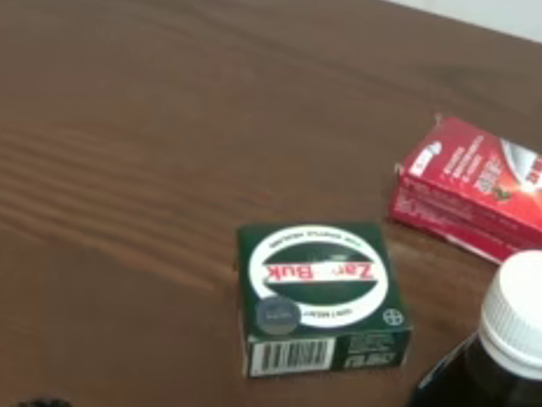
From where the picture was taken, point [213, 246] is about 356 mm away.
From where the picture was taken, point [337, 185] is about 400 mm away.
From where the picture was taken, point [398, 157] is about 425 mm away.
